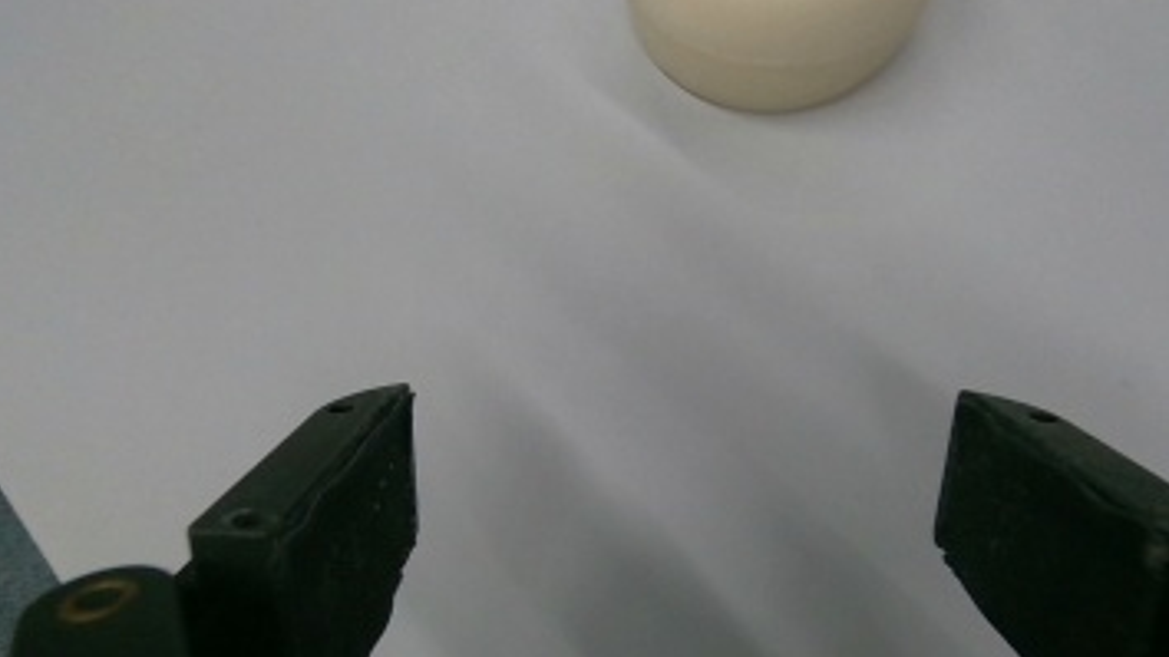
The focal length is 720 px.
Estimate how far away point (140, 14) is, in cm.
18.9
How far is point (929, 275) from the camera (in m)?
0.141
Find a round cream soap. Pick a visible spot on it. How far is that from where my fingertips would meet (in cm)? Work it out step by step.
Where the fingertips would meet: pixel (662, 428), depth ≈ 11.2 cm
Round cream soap: pixel (780, 34), depth ≈ 13.8 cm
Forward = object depth - fingertip depth = 13.8 - 11.2 = 2.6 cm
Right of the fingertips ≈ 2.5 cm
Down from the fingertips ≈ -7.4 cm
Straight-line distance = sqrt(forward^2 + right^2 + down^2) = sqrt(2.6^2 + 2.5^2 + (-7.4)^2) = 8.2 cm
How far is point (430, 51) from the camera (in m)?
0.174
